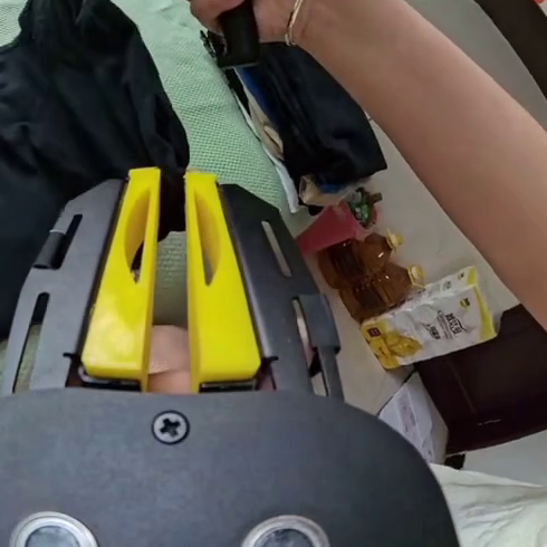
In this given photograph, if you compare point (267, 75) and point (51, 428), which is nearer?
point (51, 428)

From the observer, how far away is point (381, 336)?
4.844ft

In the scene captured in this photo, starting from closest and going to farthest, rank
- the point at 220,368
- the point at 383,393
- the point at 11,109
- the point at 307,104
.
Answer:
the point at 220,368
the point at 11,109
the point at 307,104
the point at 383,393

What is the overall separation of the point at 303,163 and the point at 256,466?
465 mm

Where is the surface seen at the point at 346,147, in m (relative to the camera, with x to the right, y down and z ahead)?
(0.112, -0.172, 0.435)

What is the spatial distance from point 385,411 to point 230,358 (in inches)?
64.37

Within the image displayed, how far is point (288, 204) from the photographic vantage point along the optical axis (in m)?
0.499

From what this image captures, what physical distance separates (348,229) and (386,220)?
10.13 inches

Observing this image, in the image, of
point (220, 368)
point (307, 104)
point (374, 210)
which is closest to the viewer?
point (220, 368)

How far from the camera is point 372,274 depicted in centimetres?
133.3

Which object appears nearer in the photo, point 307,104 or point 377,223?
point 307,104

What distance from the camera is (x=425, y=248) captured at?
1.283 metres

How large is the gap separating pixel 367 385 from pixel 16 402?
62.13 inches

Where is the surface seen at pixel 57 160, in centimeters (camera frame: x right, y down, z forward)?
(-21.0, -10.5, 24.5)

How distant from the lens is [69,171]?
25.0 cm

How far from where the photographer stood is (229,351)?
7.4cm

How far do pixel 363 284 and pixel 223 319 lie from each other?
136.2cm

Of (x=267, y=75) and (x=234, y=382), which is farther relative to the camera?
(x=267, y=75)

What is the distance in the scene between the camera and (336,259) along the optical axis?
136.7 centimetres

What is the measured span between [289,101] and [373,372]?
1.384 meters

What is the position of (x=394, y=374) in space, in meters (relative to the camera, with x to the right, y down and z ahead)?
(0.636, 0.531, 1.612)

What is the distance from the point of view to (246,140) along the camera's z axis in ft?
1.568

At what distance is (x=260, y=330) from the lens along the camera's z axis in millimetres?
80
